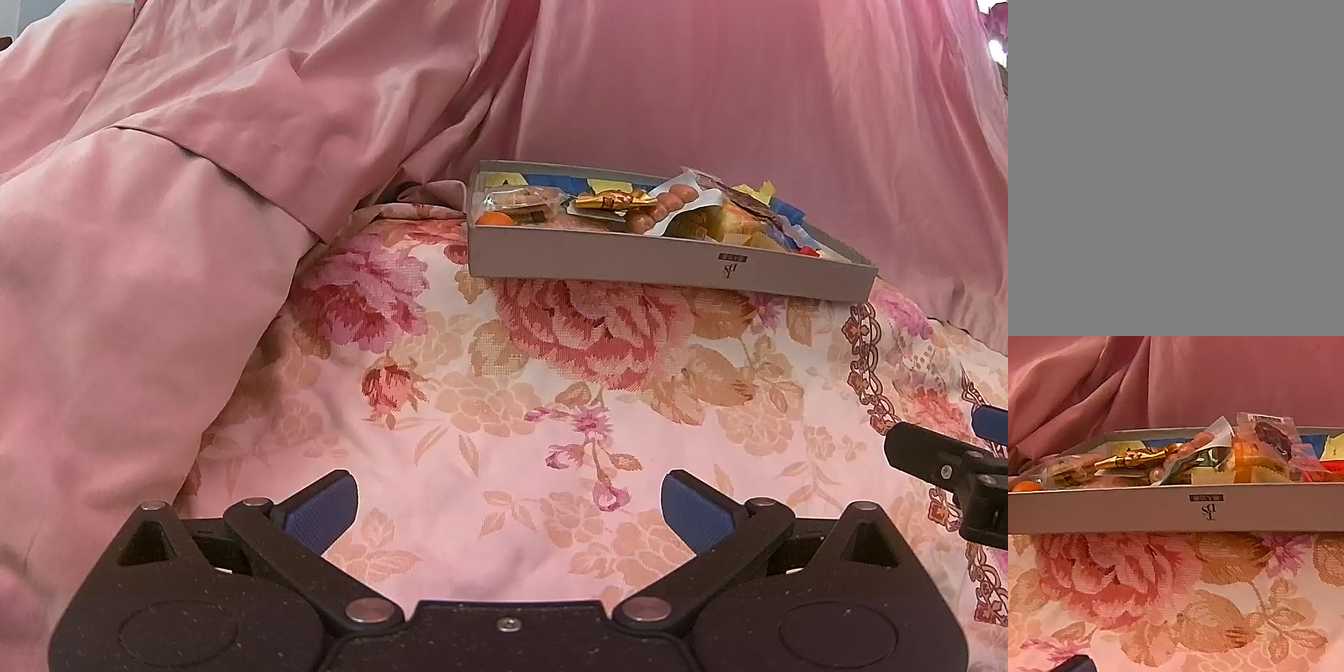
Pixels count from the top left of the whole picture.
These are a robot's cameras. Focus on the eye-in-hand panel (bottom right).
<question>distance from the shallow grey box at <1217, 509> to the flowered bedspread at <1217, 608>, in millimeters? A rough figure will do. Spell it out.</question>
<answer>Seventy-three millimetres.</answer>
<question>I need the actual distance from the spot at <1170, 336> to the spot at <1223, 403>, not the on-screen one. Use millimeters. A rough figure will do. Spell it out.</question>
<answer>One hundred eleven millimetres.</answer>
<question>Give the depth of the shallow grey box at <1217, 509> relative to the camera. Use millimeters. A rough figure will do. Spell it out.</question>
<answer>Three hundred seventeen millimetres.</answer>
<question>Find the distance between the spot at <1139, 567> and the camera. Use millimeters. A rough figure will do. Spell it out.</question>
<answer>Three hundred sixty-three millimetres.</answer>
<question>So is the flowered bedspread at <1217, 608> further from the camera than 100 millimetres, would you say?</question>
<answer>Yes.</answer>
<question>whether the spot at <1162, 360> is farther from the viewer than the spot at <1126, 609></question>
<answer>Yes.</answer>
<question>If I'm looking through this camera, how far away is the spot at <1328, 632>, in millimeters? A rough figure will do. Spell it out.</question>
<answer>Two hundred ninety-three millimetres.</answer>
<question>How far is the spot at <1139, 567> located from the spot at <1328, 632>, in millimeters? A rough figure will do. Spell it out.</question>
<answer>One hundred fifty-four millimetres.</answer>
